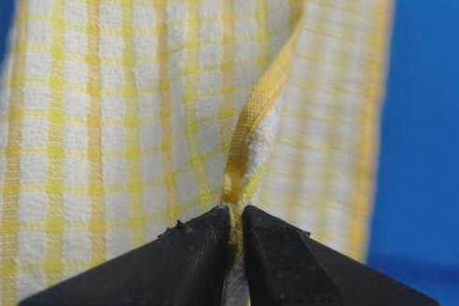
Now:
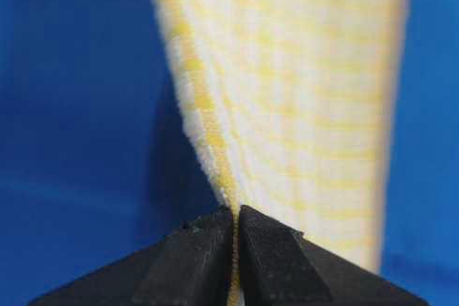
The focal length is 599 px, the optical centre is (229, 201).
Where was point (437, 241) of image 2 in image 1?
[399, 227]
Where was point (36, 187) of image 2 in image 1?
out of view
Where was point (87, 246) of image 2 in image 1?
out of view
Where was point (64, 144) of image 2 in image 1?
out of view
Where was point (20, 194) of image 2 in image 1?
out of view
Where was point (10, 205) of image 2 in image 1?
out of view
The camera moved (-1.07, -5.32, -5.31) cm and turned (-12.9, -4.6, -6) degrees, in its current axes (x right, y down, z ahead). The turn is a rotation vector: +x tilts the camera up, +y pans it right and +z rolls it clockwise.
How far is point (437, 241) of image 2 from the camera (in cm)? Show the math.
Match in image 1: (399, 227)
Lens distortion: small
Without the rotation = (399, 227) rotated by (12.9, 4.6, 6) degrees = (458, 111)
Disparity in y = 111 − 241 = -130 px
Pixels from centre = 111 − 201 = -90 px
Depth = (focal length × move down − pixels from centre × move ahead) ÷ disparity = (599 × (-5.32) − (-90) × (-5.31)) ÷ (-130) = (-3186.68 − 477.9) ÷ (-130) = -3664.58 ÷ (-130) = 28.2 cm
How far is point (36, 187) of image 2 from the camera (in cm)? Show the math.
Match in image 1: out of view, so can't triangulate
Depth by eye ≈ 25.3 cm
